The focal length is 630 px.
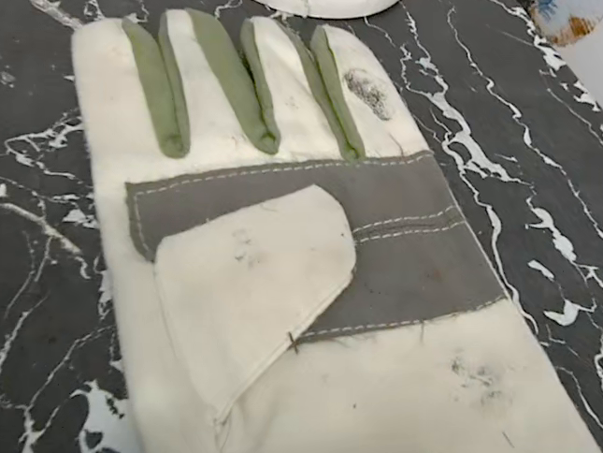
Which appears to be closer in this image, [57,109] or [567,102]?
[57,109]

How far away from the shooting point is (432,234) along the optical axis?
9.53 inches

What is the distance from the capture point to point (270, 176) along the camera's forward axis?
0.814ft

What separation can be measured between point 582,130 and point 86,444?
262 millimetres

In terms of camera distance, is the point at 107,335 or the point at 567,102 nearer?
the point at 107,335

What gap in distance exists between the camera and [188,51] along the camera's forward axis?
0.936ft

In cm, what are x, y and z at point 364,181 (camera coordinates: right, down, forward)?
(2.7, -1.8, 25.5)

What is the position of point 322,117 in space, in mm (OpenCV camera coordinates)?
(10, -45, 274)

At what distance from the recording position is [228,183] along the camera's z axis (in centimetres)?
24.3

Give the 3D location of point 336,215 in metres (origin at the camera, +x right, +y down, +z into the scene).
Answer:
(0.014, -0.004, 0.237)

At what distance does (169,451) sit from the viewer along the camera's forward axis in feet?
0.591

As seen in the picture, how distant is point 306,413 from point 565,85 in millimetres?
242

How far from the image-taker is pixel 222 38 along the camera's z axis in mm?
296

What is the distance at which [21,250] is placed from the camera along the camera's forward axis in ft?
0.731

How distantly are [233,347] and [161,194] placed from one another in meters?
0.065

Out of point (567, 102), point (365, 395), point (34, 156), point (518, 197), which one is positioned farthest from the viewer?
point (567, 102)

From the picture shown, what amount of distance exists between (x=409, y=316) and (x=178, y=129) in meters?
0.115

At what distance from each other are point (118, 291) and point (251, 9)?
7.09 inches

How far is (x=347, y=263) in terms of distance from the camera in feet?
0.732

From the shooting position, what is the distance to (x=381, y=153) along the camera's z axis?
10.49 inches

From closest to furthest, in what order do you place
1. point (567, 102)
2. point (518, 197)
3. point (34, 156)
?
point (34, 156) → point (518, 197) → point (567, 102)

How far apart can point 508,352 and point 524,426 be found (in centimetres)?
2.5
